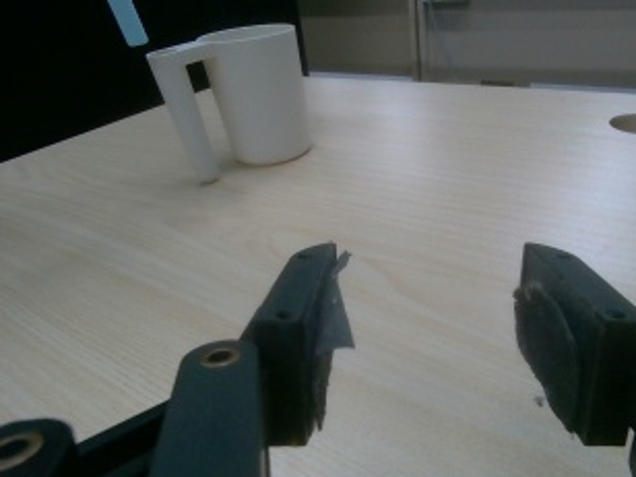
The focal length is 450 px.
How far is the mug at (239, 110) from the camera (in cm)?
36.2
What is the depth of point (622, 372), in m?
0.071
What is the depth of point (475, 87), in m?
0.500
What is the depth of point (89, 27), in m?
0.653
